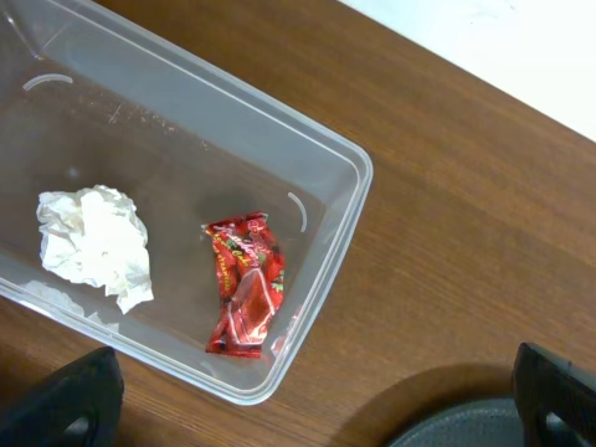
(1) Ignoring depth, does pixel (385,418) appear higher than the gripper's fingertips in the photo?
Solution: No.
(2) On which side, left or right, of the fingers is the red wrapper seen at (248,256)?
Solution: Left.
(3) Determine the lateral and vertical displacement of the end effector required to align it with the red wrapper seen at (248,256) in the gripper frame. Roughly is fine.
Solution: You'd move 2 in left and 4 in down.
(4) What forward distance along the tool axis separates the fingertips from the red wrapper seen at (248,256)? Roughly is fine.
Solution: 8 in from the fingertips.
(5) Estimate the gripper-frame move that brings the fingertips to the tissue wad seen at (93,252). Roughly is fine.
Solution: It's 7 in left, 3 in down and 7 in forward in the gripper's frame.
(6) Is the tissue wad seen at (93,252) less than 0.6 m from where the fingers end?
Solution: Yes.
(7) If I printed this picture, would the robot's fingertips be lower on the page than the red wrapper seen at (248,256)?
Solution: Yes.
